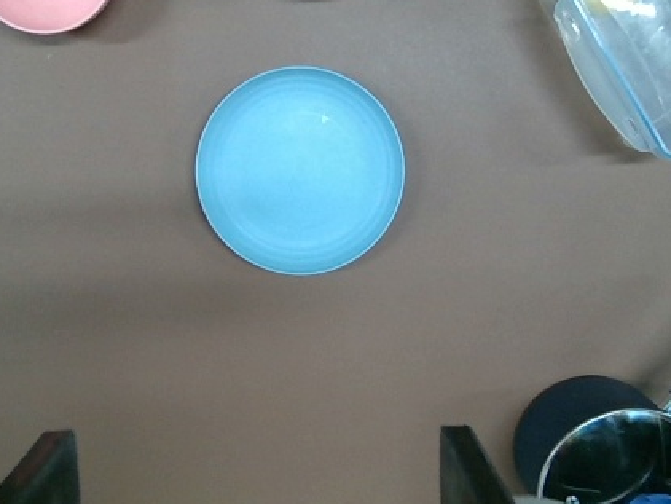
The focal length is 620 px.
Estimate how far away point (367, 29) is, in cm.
59.0
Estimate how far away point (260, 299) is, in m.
0.63
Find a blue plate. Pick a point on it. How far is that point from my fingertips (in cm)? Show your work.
Where the fingertips would meet: pixel (261, 436), depth ≈ 16.4 cm
Blue plate: pixel (300, 161), depth ≈ 60.9 cm
Ahead = object depth − fingertip depth = 60.9 − 16.4 = 44.5 cm
Right of the fingertips ≈ 0.9 cm
Down from the fingertips ≈ -10.9 cm
Total distance = √(ahead² + right² + down²) = √(44.5² + 0.9² + (-10.9)²) = 45.8 cm
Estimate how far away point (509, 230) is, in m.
0.62
